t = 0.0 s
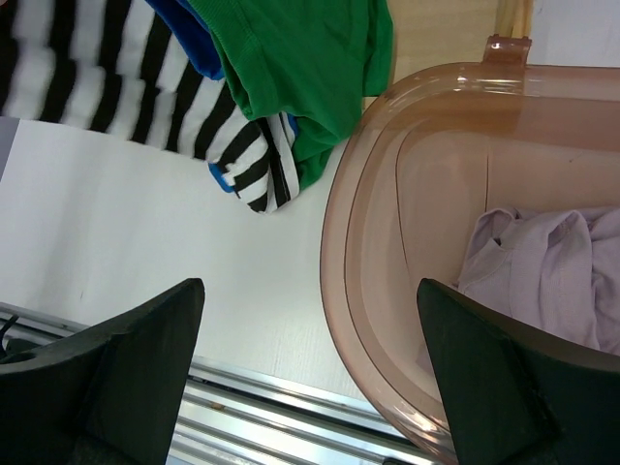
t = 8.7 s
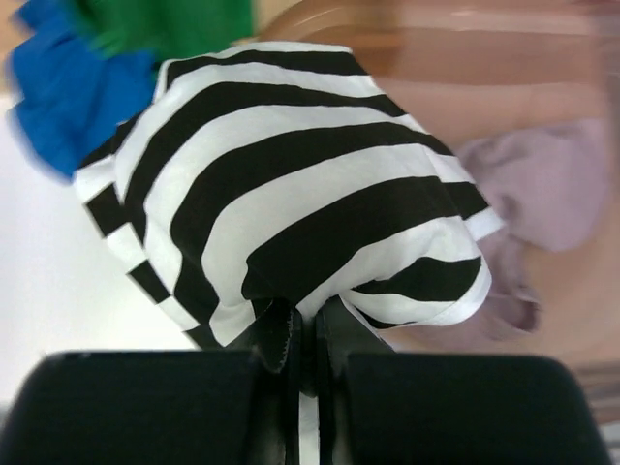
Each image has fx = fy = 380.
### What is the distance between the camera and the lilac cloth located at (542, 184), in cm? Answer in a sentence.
The distance between the lens and the lilac cloth located at (542, 184) is 40.7 cm.

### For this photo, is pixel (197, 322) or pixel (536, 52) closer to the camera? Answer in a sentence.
Of pixel (197, 322) and pixel (536, 52), the one in front from the camera's view is pixel (197, 322).

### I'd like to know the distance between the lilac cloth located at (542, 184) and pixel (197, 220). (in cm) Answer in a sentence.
The 3D distance between the lilac cloth located at (542, 184) and pixel (197, 220) comes to 40.4 cm.

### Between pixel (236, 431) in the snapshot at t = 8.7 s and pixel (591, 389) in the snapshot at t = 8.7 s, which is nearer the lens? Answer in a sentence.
Of the two, pixel (591, 389) in the snapshot at t = 8.7 s and pixel (236, 431) in the snapshot at t = 8.7 s, the one nearest the camera is pixel (236, 431) in the snapshot at t = 8.7 s.

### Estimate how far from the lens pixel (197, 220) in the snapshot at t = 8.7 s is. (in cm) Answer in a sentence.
The distance between the camera and pixel (197, 220) in the snapshot at t = 8.7 s comes out to 12.6 cm.

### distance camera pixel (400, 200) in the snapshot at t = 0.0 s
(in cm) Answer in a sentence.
Seen from the camera, pixel (400, 200) in the snapshot at t = 0.0 s lies at a depth of 42.1 cm.

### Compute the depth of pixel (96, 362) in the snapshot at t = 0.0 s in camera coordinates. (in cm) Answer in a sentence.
The distance between the camera and pixel (96, 362) in the snapshot at t = 0.0 s comes out to 7.6 cm.

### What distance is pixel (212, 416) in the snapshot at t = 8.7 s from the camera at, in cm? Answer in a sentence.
The scene depth at pixel (212, 416) in the snapshot at t = 8.7 s is 3.1 cm.

